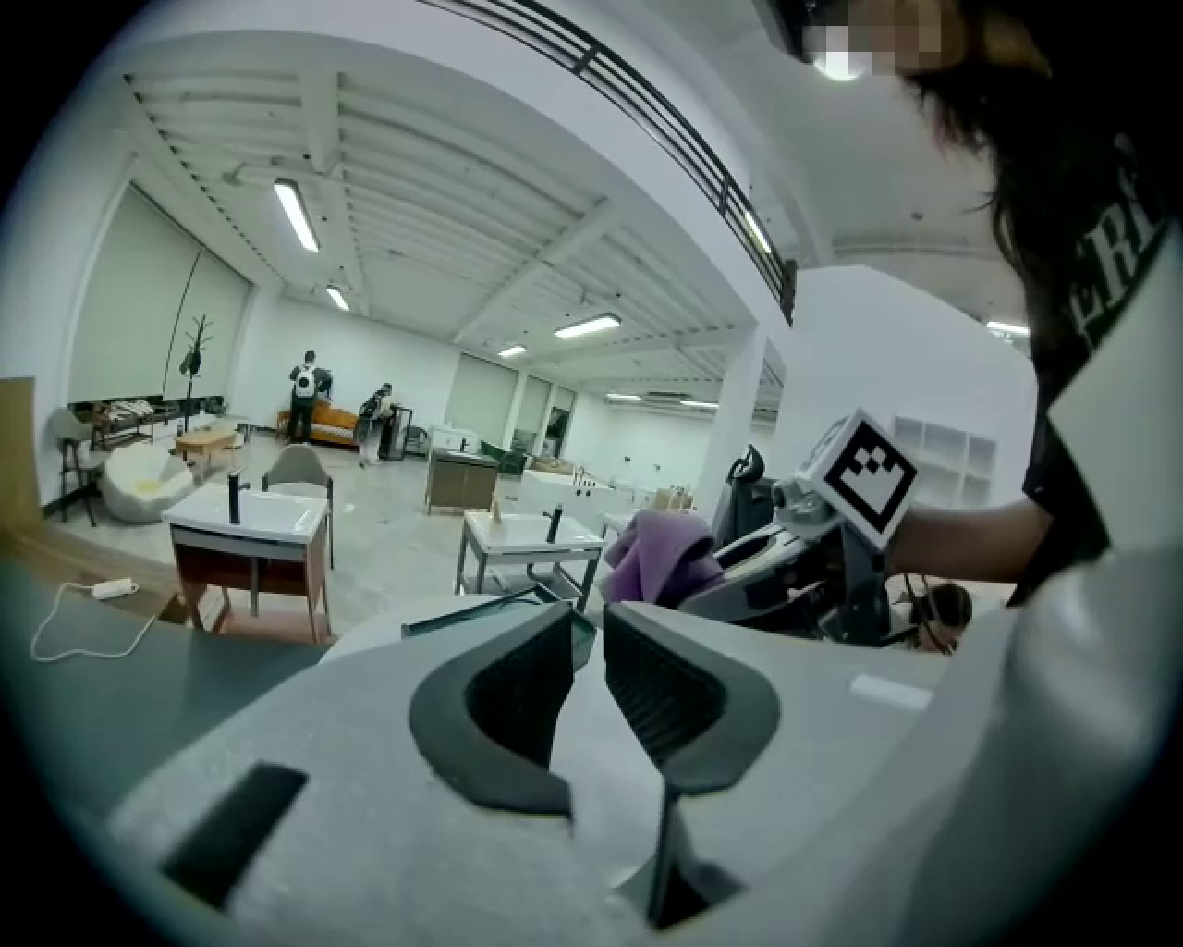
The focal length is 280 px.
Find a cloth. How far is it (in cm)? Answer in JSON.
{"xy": [653, 553], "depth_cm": 17.7}
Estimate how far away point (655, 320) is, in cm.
310.5
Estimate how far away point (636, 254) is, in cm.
198.6
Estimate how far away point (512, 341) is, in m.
4.563
